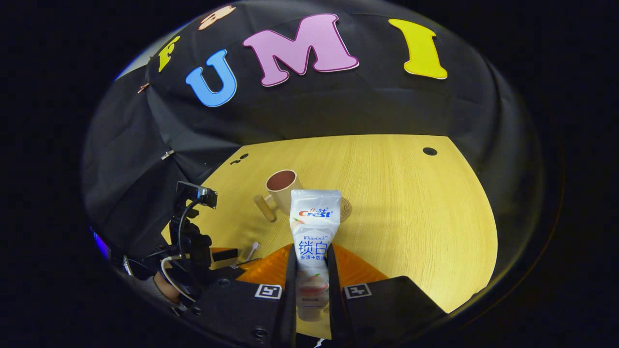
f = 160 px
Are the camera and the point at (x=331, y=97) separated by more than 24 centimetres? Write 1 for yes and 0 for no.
1

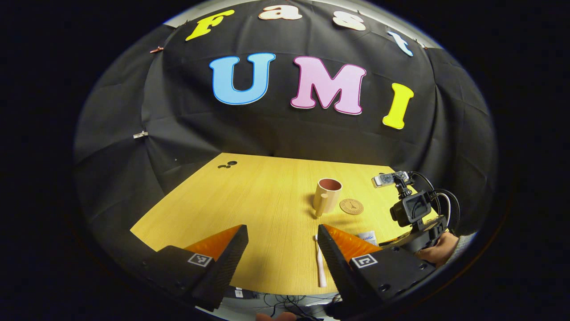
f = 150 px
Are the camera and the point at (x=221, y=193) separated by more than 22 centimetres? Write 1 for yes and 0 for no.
1

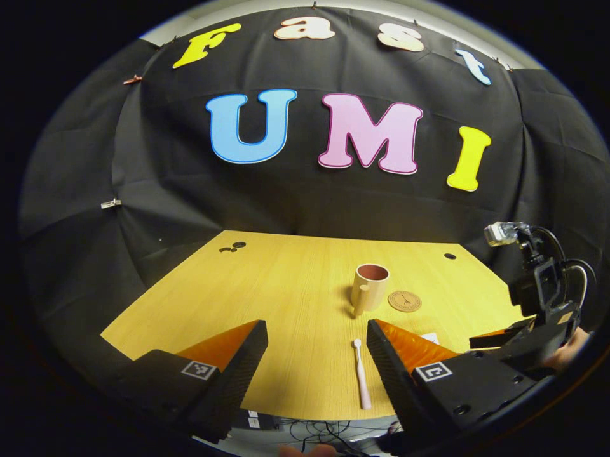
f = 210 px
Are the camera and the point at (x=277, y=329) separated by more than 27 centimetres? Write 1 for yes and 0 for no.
1

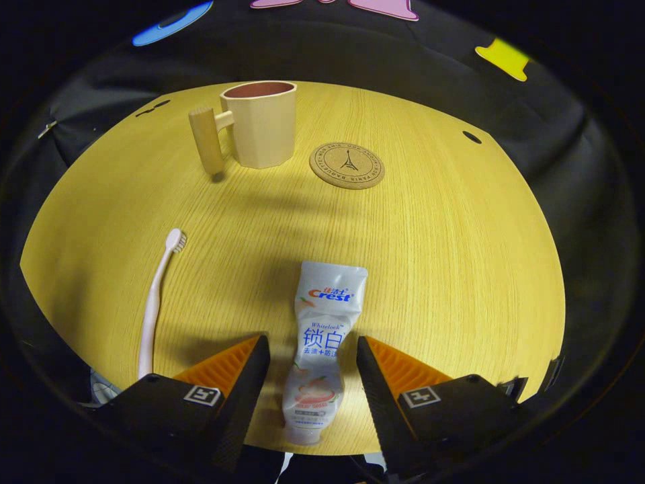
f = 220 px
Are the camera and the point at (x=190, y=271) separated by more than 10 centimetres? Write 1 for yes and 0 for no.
1

